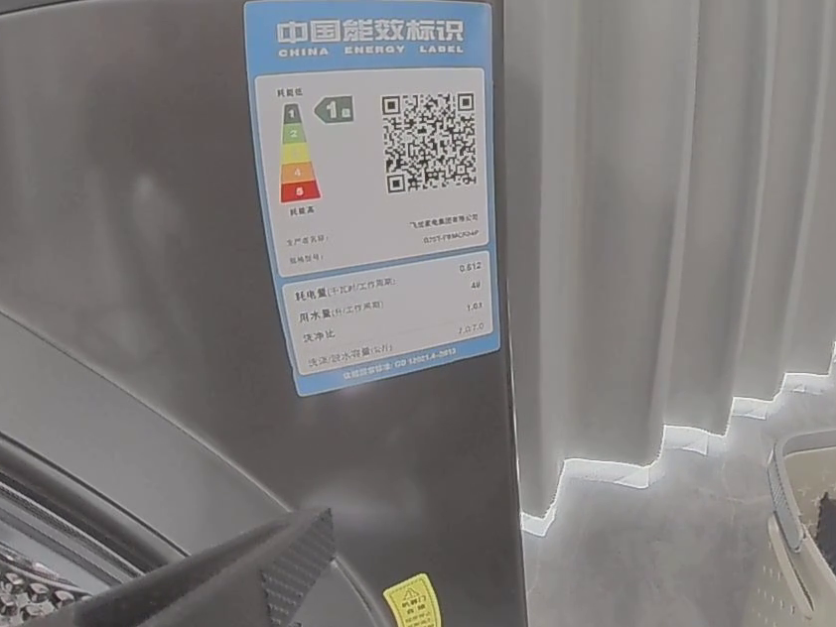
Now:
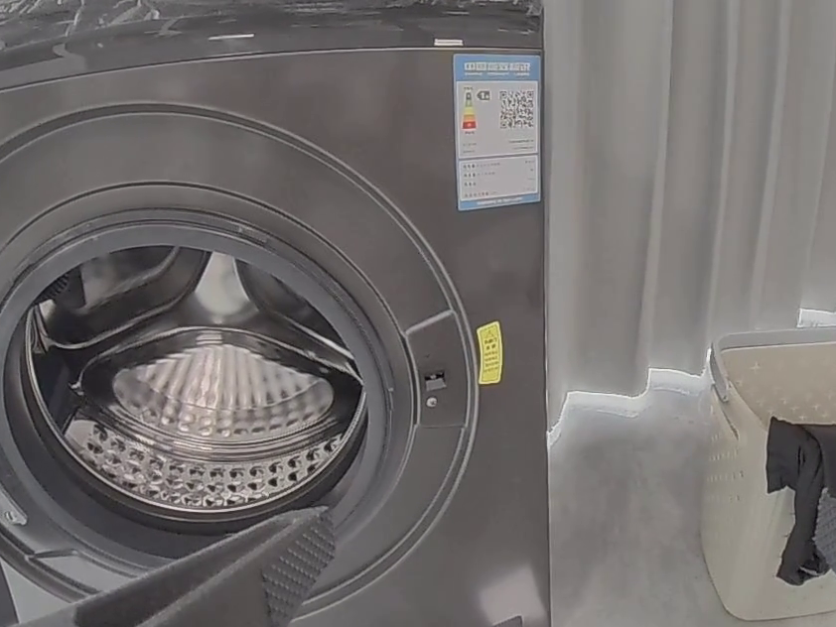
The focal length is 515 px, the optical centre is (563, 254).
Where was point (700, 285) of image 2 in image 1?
[726, 330]
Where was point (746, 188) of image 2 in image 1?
[780, 209]
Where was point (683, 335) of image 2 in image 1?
[705, 388]
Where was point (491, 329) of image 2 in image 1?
[413, 587]
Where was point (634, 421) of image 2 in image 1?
[646, 495]
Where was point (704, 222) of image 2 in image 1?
[733, 255]
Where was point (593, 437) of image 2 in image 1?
[595, 520]
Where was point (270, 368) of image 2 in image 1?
hidden
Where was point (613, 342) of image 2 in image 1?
[621, 403]
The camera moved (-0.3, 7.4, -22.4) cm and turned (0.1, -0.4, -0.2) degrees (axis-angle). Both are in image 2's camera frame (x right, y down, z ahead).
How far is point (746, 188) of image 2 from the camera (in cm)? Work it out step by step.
Match in image 1: (780, 209)
Lens distortion: too large to triangulate
Estimated depth ≈ 119.1 cm
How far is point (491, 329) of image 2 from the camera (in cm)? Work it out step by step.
Match in image 1: (413, 587)
Lens distortion: too large to triangulate
Estimated depth ≈ 40.4 cm
